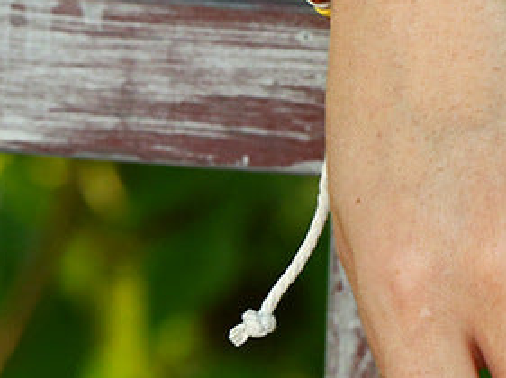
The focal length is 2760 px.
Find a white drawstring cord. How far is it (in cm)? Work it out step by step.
Position in the image: (308, 247)
Edges: (240, 346), (325, 162)
Apparent size = √((325 - 240)² + (346 - 162)²) = 203 px
True size ≈ 4.7 cm
Depth = focal length · true size / apparent size = 2760 · 4.7 / 203 = 63.9 cm
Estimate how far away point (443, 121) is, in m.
0.592
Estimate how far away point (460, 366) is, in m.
0.584
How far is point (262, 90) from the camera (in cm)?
69.2
